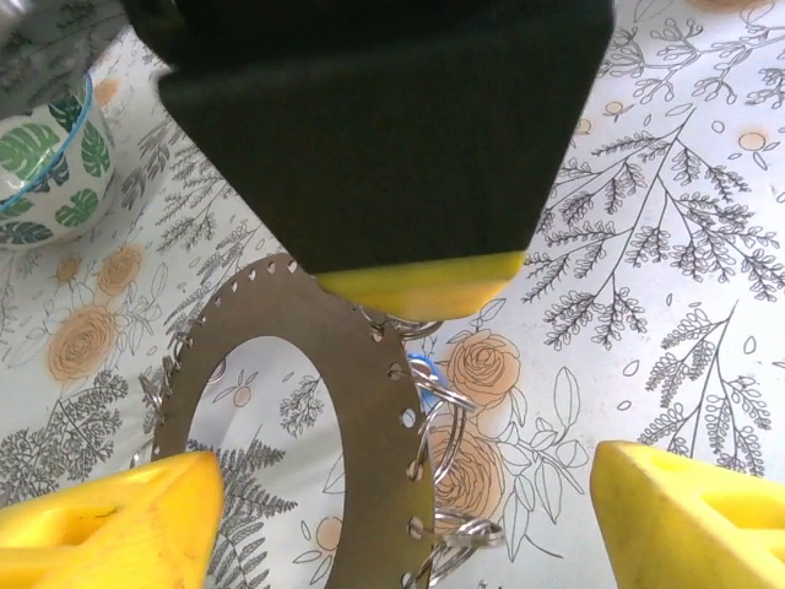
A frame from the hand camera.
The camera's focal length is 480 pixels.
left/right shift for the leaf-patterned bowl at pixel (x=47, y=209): Left by 17 cm.
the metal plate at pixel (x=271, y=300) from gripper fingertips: 8 cm.
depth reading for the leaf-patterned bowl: 23 cm.
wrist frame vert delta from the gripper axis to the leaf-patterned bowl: Up by 1 cm.
